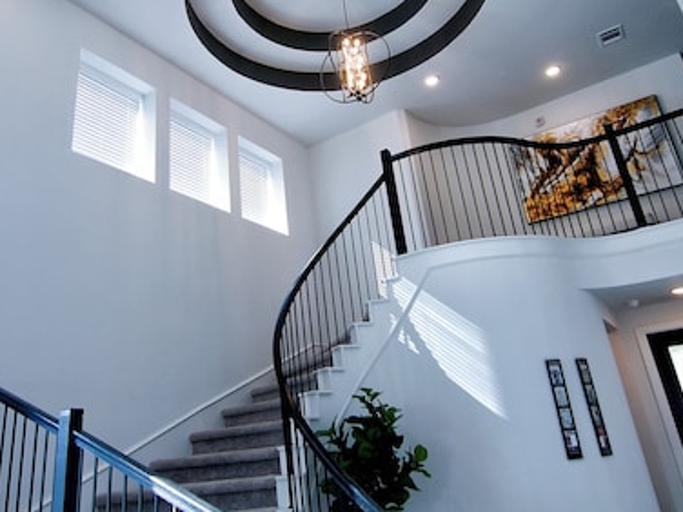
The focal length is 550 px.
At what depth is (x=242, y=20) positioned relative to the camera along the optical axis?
5324 mm

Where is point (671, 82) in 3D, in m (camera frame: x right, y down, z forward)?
(3.78, -2.02, 6.36)

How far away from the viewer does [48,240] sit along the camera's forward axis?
3905mm

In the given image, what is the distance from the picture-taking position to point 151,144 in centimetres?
509

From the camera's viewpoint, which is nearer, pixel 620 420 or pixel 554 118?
pixel 620 420

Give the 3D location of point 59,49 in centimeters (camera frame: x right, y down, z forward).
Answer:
(-241, -176, 437)

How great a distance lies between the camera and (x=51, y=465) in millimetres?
3586

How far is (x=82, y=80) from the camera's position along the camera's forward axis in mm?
4656

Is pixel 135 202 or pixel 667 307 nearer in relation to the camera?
pixel 135 202

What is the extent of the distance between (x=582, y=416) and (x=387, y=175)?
2.63 m

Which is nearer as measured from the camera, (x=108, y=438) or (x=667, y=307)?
(x=108, y=438)

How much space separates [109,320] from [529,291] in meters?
3.39

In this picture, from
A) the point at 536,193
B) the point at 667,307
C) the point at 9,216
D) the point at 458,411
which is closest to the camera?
the point at 9,216

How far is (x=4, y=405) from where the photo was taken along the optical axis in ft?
10.7

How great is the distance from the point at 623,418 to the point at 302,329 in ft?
9.81

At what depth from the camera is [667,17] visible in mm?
5747

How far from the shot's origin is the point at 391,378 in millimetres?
4796

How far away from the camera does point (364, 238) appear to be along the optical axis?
6781 mm

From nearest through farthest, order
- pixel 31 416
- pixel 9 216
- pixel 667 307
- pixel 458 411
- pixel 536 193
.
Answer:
1. pixel 31 416
2. pixel 9 216
3. pixel 458 411
4. pixel 667 307
5. pixel 536 193

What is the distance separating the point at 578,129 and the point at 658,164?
102cm

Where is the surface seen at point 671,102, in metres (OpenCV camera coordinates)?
(3.76, -1.78, 6.34)

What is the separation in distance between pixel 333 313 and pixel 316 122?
2490mm

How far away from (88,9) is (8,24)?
0.87m
